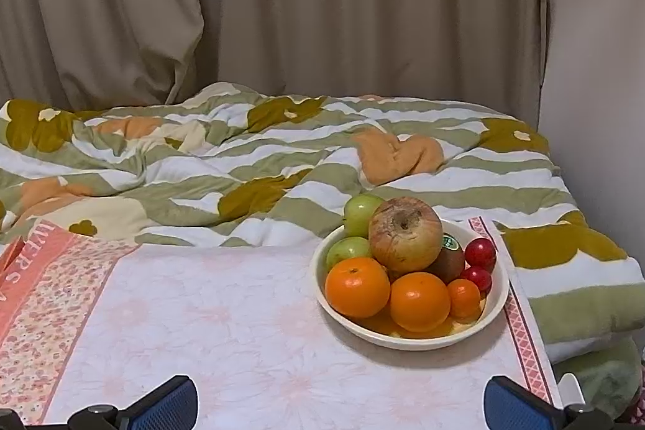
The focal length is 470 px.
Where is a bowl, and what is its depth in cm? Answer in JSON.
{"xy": [501, 283], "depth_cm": 44.6}
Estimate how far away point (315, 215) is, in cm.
85.3
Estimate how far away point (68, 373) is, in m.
0.406
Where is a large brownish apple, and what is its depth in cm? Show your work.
Pixel: (404, 226)
Edges: (405, 196), (405, 272)
Size in the image = 272 − 196 = 76 px
Actual size ≈ 7.2 cm
Depth = focal length × actual size ÷ size in the image = 470 × 7.2 ÷ 76 = 44.5 cm
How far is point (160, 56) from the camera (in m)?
1.298
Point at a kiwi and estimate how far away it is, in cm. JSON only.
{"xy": [449, 263], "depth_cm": 46.1}
